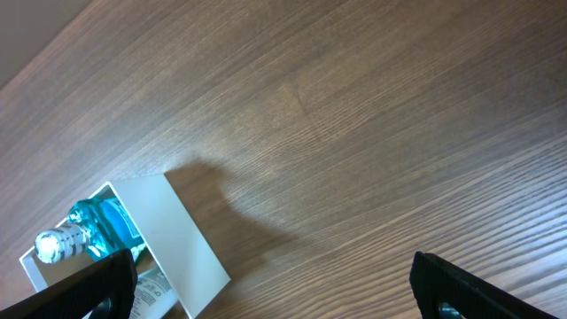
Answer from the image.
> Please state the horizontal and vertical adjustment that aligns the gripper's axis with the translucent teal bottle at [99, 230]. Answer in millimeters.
left 195 mm, then down 125 mm
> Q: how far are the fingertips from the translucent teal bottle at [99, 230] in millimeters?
288 mm
